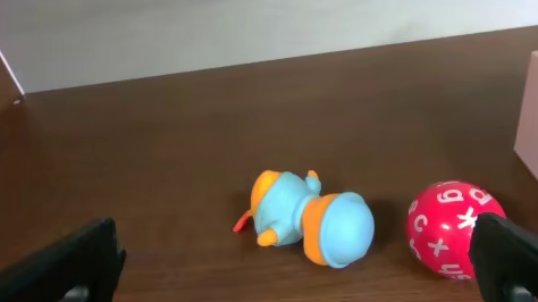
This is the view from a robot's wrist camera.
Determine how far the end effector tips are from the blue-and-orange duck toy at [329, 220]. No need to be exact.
17 centimeters
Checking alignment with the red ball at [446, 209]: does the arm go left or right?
Right
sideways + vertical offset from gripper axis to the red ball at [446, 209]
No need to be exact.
Right 9 centimeters and down 9 centimeters
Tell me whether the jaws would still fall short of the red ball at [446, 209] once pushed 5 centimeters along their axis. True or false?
True
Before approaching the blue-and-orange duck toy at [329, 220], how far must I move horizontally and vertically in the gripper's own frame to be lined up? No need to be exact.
Right 2 centimeters and down 11 centimeters
